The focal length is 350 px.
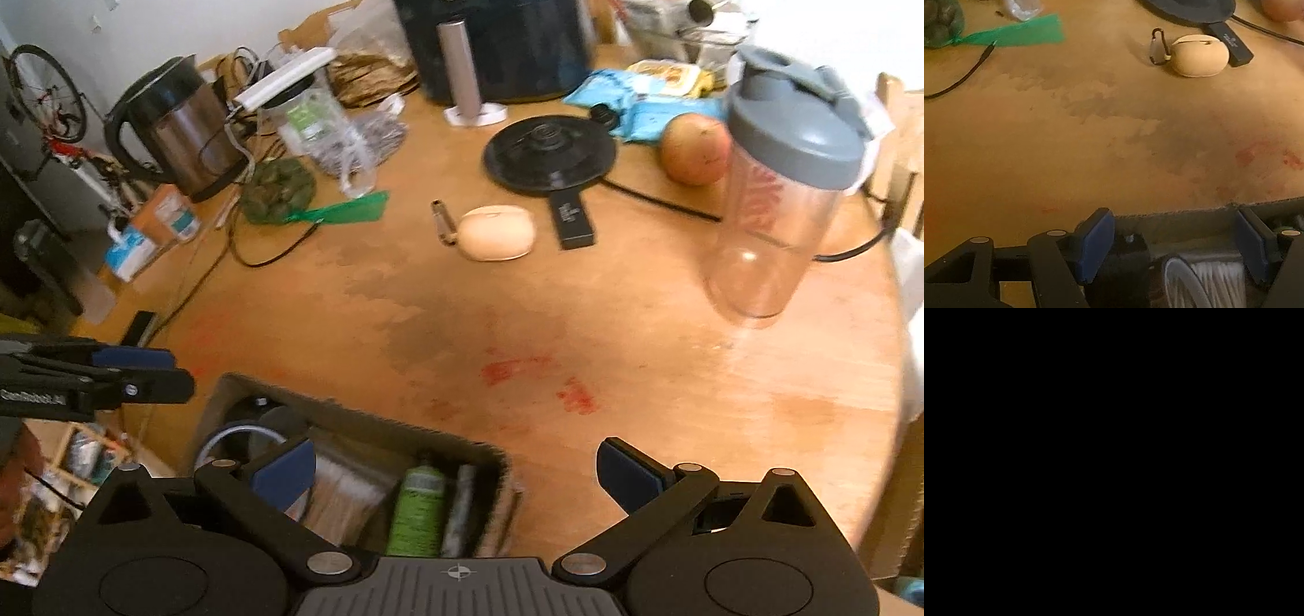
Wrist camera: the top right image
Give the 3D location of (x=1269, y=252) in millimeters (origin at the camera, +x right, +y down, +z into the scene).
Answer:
(44, 29, 91)

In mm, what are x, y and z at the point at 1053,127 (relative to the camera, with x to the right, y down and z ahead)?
(-55, -24, 309)

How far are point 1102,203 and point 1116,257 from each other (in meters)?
0.08

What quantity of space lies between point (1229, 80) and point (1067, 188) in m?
0.22

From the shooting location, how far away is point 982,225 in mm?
258

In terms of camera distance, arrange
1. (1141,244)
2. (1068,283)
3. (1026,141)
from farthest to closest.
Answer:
(1026,141)
(1141,244)
(1068,283)

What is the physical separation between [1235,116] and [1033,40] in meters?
0.23

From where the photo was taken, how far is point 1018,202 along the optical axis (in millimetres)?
271

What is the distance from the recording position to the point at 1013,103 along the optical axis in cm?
31.4

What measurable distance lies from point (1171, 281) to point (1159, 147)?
131 mm

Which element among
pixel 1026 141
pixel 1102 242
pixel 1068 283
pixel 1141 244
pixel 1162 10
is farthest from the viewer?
pixel 1162 10

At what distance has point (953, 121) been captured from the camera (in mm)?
296

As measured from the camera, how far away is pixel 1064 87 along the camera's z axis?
1.087 feet

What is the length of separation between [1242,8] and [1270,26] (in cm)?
4.8

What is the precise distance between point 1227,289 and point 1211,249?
0.122ft

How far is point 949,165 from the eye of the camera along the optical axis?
0.908 feet

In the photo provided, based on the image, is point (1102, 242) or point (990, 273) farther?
point (1102, 242)

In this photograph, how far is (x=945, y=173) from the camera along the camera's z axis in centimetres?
27.3

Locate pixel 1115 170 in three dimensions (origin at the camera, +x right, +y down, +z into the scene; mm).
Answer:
(1, 14, 296)

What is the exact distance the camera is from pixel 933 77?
316mm

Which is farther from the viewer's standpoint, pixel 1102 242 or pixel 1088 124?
pixel 1088 124

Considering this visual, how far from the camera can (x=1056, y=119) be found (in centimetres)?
31.3
